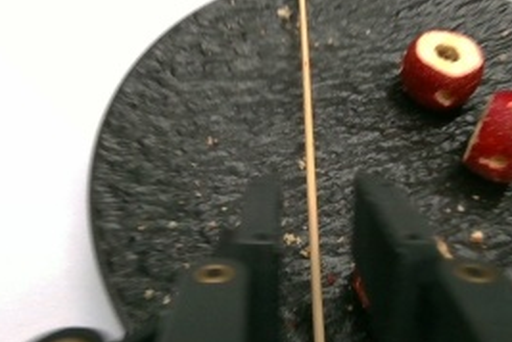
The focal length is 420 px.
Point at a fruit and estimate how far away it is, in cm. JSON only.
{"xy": [442, 64], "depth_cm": 15.5}
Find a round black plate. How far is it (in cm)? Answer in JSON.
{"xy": [202, 125], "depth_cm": 15.1}
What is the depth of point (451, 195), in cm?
14.9
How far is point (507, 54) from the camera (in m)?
0.180
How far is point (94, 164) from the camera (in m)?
0.129
